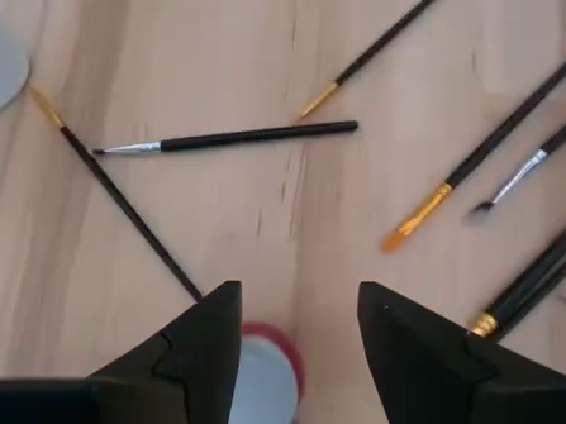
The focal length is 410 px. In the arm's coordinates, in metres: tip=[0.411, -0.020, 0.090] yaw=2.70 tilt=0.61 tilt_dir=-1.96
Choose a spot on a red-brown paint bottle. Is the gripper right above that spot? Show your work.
Red-brown paint bottle: at (261, 389)
Going straight down, the gripper lands at: (294, 321)
Error right in the image ≈ -0.012 m
Error up in the image ≈ -0.023 m
Image right, in the arm's axes = (cos(yaw), sin(yaw)) = (cos(2.70), sin(2.70)) = (-0.904, 0.427)
Image up, in the arm's axes = (-sin(yaw), cos(yaw)) = (-0.427, -0.904)
Move = error right · image right + error up · image up = -0.012 · (-0.904, 0.427) + (-0.023) · (-0.427, -0.904) = (0.021, 0.016) m
Goal = tip + move = (0.411, -0.020) + (0.021, 0.016) = (0.432, -0.004) m
Distance to move = √(0.021² + 0.016²) = 0.026 m
Lined up (within 0.02 m)? 0.026 ≥ 0.02, so no
